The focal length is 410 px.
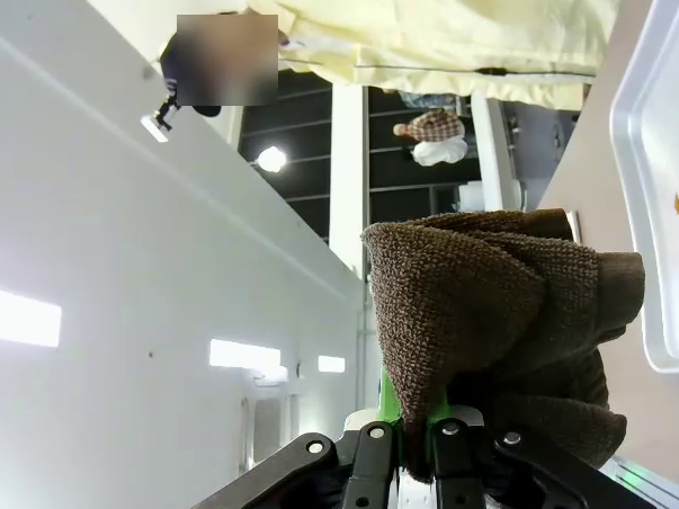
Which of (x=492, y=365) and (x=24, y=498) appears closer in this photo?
(x=492, y=365)

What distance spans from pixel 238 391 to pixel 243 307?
62.3 centimetres

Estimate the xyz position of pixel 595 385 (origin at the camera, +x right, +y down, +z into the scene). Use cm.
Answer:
(9.8, 5.0, 13.1)

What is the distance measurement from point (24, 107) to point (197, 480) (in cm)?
227.7

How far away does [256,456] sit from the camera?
9.354 ft

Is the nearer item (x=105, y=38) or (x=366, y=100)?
(x=105, y=38)

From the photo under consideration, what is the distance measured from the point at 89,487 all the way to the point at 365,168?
6528 millimetres

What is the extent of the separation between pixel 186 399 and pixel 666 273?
2422 millimetres

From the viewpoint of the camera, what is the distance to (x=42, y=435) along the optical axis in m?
1.261

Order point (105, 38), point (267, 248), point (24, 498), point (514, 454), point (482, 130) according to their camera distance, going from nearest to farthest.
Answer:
1. point (514, 454)
2. point (24, 498)
3. point (105, 38)
4. point (482, 130)
5. point (267, 248)

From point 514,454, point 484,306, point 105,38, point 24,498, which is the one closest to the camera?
point 514,454

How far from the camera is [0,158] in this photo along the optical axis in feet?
3.965

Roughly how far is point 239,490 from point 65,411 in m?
1.879

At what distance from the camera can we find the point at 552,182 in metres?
0.899

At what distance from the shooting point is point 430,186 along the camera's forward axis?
23.252 feet

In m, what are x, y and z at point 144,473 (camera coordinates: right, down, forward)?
(-1.032, 1.159, 1.796)

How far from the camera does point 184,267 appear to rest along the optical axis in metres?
2.373

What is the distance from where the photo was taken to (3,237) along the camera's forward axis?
48.31 inches

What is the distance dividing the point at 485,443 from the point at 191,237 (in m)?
2.573

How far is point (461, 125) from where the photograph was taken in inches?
212.55

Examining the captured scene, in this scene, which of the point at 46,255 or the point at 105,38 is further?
the point at 105,38

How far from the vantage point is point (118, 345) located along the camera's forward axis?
180.2cm

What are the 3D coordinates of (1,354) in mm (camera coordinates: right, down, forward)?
(-1290, 374, 1156)
